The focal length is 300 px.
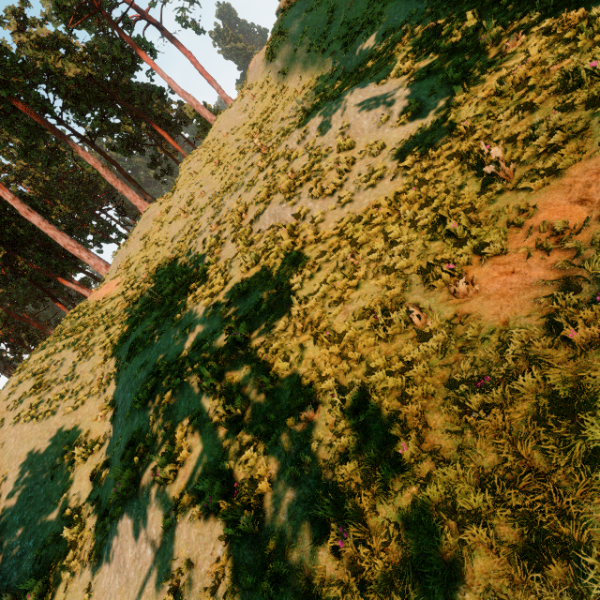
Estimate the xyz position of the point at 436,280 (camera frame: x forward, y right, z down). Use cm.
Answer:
(520, 236, -33)

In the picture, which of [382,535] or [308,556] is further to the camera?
[308,556]

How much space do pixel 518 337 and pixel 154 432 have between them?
25.3 feet

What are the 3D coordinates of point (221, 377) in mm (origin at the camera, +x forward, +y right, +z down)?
(6855, -1789, 1767)

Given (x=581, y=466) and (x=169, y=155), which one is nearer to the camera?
(x=581, y=466)

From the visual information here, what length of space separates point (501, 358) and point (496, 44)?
9367mm

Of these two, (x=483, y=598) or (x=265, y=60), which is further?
(x=265, y=60)

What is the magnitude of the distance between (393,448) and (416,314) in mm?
2198

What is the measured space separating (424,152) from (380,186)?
4.37 ft

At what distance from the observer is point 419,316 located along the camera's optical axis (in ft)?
16.5

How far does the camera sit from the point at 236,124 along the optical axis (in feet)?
74.0

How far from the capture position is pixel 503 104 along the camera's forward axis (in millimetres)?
6957

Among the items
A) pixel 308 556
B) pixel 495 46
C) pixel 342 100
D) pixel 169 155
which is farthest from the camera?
pixel 169 155

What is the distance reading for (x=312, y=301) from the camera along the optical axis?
6672mm

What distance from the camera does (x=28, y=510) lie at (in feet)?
30.7

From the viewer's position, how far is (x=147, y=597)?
5152 mm

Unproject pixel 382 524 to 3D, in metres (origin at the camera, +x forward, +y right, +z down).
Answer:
(3.43, 0.94, 2.57)

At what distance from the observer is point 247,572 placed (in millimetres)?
4117

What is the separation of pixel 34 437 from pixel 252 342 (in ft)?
34.7

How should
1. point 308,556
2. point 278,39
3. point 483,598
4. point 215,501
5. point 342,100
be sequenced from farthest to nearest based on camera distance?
point 278,39, point 342,100, point 215,501, point 308,556, point 483,598

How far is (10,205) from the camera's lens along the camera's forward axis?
3319 cm

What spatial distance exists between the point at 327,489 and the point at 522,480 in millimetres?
2323

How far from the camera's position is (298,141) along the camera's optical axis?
12.1 m
